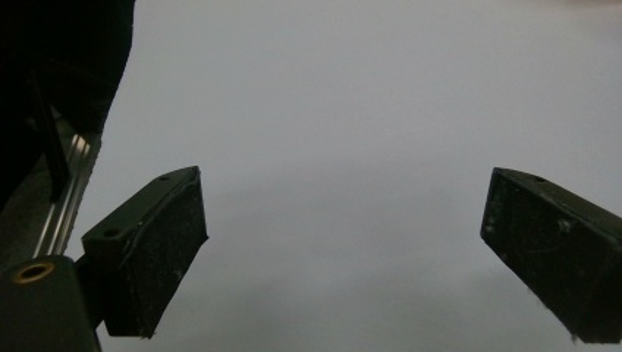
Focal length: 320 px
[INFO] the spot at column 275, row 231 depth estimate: 151 mm
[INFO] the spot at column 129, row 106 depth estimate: 213 mm
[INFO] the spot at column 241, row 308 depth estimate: 131 mm
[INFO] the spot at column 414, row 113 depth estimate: 187 mm
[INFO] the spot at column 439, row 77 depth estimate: 204 mm
